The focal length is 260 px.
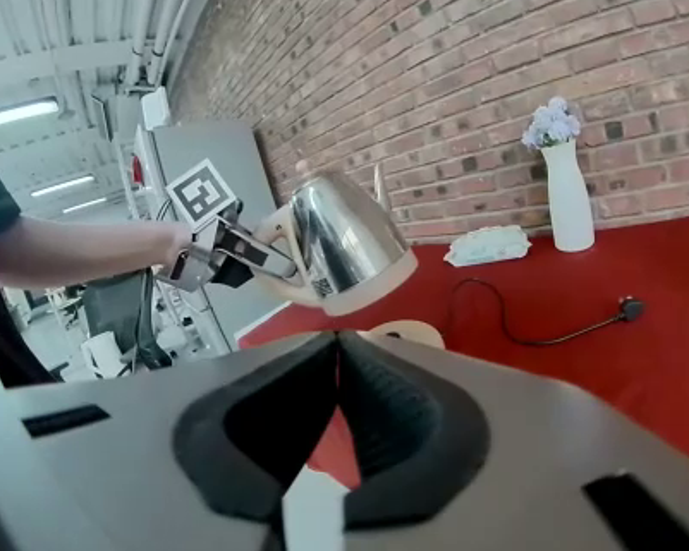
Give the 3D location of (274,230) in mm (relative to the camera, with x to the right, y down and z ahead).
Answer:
(-97, -59, 345)

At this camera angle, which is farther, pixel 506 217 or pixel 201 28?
pixel 201 28

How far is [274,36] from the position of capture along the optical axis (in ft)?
2.706

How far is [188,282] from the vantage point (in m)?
0.304

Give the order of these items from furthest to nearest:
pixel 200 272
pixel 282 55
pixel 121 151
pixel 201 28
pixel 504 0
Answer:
pixel 121 151 > pixel 201 28 > pixel 282 55 > pixel 504 0 > pixel 200 272

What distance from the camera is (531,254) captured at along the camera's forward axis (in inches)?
21.51

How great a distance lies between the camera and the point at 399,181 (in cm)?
81.6

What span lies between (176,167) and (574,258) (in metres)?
1.370

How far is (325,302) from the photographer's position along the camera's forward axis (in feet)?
1.150

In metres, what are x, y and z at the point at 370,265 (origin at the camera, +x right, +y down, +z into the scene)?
(0.032, -0.012, 0.320)

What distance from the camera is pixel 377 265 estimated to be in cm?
32.1

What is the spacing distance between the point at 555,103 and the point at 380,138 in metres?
0.533

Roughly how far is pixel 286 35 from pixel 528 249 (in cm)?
121.6

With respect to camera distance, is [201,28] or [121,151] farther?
[121,151]

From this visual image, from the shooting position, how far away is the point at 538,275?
18.64 inches

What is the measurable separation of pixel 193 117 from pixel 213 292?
175.9 centimetres

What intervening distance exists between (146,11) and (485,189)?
221.8 cm

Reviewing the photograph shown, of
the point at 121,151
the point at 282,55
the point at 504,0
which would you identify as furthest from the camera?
the point at 121,151

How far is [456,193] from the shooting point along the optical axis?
0.708 m

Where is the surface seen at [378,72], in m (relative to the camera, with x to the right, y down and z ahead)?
(0.118, -0.631, 0.651)

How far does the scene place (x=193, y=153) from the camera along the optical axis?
96.0 centimetres

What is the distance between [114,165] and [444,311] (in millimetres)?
5177

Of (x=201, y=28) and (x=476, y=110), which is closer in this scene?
(x=476, y=110)
